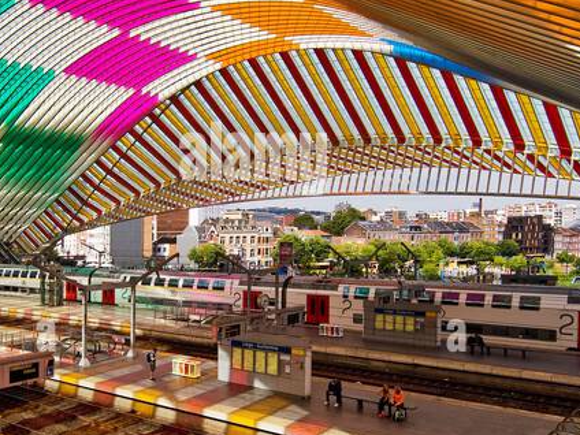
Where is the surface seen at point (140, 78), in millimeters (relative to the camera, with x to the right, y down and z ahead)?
(-10870, -9889, 47594)

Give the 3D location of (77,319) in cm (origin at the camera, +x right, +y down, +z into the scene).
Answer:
(-1044, 496, 3209)

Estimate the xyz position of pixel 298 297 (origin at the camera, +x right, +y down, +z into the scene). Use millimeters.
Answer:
(327, 4222, 35389)

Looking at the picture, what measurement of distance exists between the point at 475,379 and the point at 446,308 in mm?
6533

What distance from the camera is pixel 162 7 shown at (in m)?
37.6

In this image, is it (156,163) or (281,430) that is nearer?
(281,430)

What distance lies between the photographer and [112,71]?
4495 centimetres

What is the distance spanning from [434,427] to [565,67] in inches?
387

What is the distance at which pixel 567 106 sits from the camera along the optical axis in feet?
116

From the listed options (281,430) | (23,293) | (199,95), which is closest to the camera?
(281,430)

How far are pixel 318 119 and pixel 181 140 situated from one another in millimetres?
12252

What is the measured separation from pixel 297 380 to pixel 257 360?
1582 mm

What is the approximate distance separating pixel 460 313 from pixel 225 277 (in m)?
12.5

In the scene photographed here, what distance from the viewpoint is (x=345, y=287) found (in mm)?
34500

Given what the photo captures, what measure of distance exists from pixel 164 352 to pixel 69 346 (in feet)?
13.7

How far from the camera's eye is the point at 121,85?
47.0 metres

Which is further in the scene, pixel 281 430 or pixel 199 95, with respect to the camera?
pixel 199 95

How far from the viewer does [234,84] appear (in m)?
50.1

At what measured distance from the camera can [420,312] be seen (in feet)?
98.0

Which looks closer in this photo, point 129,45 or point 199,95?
point 129,45

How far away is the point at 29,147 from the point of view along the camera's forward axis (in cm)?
4620

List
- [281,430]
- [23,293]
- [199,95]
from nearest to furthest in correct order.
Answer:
[281,430] → [23,293] → [199,95]

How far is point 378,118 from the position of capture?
47810 millimetres
